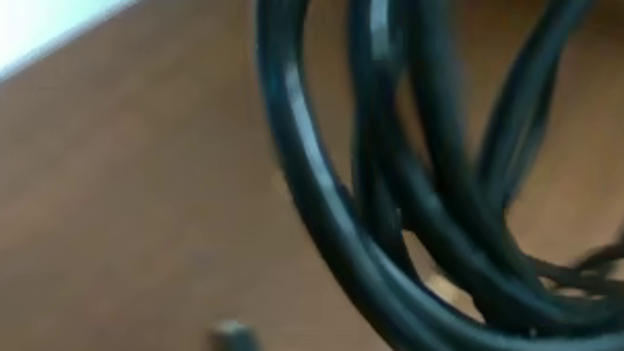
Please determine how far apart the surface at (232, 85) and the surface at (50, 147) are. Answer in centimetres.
15.8 cm

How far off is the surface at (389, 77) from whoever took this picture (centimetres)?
9.5 cm

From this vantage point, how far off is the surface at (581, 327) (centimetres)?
10.5 cm

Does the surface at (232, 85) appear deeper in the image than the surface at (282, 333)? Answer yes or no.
yes

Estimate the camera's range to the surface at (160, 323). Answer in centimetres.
43.8 cm

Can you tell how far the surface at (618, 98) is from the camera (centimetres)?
61.9 cm

